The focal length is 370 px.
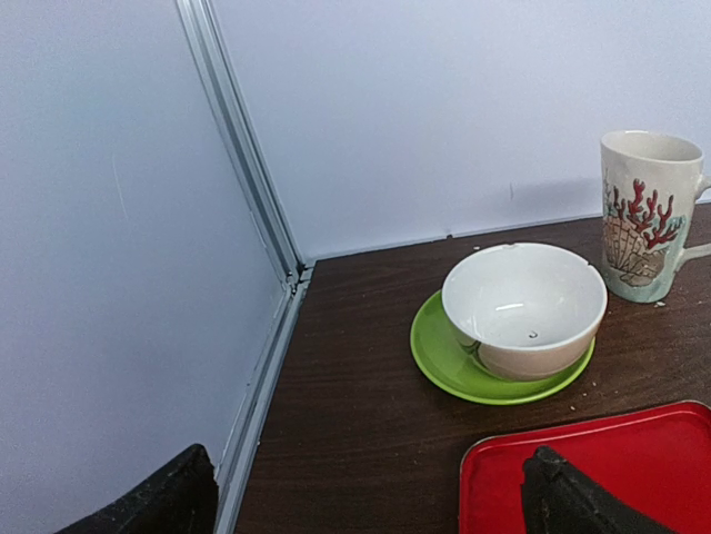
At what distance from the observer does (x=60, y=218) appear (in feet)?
0.580

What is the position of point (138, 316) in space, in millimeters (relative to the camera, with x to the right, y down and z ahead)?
(-163, 28, 234)

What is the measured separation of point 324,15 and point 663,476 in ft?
1.680

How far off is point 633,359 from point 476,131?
0.302 metres

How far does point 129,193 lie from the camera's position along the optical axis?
0.794ft

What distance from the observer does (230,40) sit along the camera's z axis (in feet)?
1.201

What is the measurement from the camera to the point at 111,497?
0.164 metres

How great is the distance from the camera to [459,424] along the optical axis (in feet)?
0.795

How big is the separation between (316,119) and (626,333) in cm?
39.6

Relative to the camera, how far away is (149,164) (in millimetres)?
267

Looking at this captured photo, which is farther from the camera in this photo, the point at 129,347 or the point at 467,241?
the point at 467,241

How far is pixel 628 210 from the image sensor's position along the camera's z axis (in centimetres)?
24.3

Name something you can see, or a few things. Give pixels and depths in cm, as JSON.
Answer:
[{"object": "red lid", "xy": [622, 467], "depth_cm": 17.4}, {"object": "white bowl", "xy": [524, 306], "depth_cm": 28.7}, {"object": "shell-printed mug", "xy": [646, 216], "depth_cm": 23.1}]

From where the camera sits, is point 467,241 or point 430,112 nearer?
point 430,112

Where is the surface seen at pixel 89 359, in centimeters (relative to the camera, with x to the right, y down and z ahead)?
(-16.9, 5.0, 18.4)

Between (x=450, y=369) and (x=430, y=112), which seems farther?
(x=430, y=112)

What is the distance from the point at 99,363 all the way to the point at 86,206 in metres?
0.104

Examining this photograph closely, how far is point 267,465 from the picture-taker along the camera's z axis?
0.247 meters
